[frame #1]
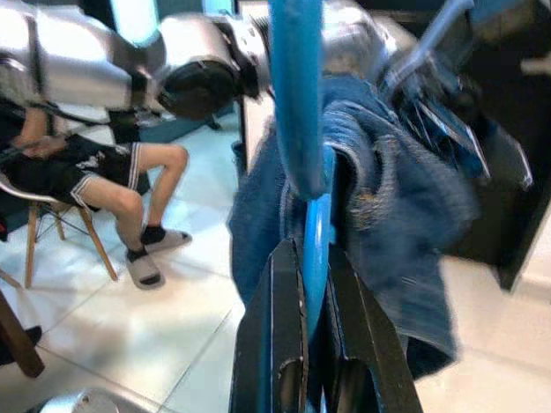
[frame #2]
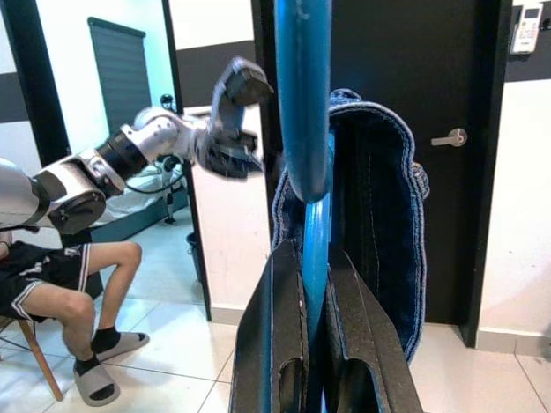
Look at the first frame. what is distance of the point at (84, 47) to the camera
around 26.3 cm

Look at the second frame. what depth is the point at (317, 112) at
around 6.6 cm

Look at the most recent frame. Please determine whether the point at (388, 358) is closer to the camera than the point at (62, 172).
yes

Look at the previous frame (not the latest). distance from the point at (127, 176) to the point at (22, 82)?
around 105.0 cm

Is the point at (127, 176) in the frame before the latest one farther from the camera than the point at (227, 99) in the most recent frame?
yes

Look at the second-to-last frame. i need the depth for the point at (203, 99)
around 30.5 cm

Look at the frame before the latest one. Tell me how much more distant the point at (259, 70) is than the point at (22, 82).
around 5.4 cm

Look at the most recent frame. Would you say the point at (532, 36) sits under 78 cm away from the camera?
no

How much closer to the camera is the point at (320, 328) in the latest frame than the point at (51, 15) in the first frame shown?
18.2 cm

